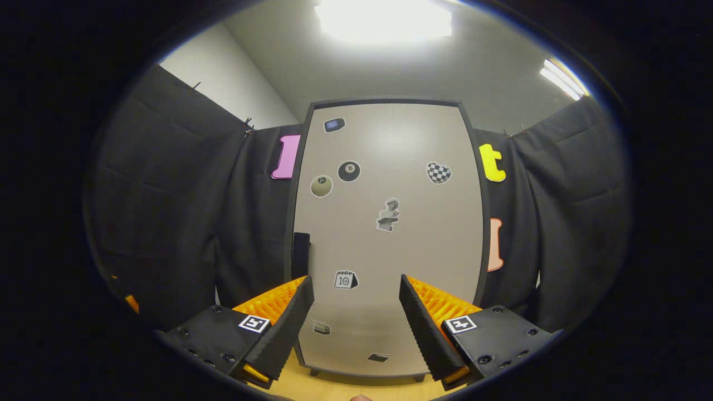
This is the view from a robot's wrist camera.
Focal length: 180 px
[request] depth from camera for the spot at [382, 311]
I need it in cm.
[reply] 24.2 centimetres.
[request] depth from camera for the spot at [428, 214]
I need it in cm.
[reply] 27.1 centimetres.
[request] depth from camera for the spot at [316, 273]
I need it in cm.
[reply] 26.9 centimetres.
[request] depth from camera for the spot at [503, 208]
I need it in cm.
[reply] 73.4 centimetres.
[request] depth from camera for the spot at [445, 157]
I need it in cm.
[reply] 28.7 centimetres.
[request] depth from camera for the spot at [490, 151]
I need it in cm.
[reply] 82.0 centimetres.
